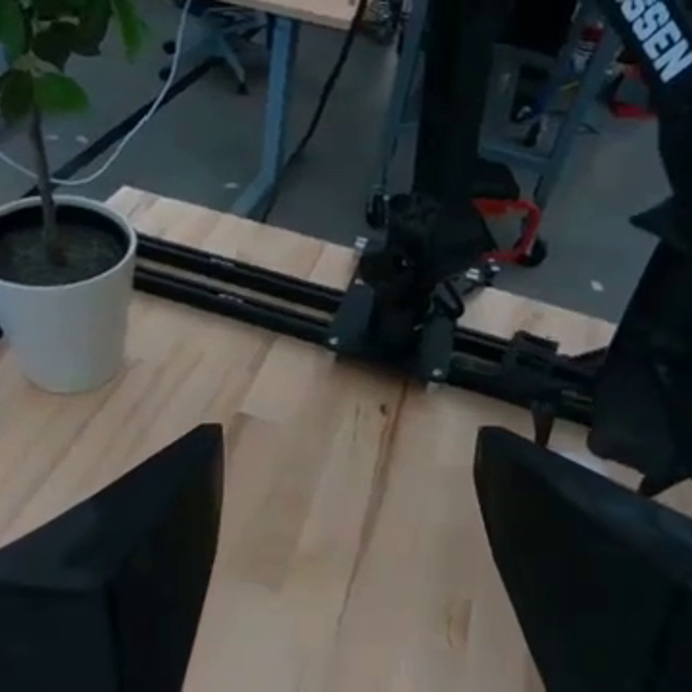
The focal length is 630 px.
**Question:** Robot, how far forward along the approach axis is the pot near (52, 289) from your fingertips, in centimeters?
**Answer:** About 35.4 cm

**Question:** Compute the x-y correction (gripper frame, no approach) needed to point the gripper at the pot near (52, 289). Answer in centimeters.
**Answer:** 19.9 cm to the left and 5.9 cm down

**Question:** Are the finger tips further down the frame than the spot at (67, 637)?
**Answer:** No

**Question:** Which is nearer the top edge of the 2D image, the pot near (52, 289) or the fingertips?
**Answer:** The pot near (52, 289)

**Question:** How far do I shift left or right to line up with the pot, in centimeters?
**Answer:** 19.9 cm to the left

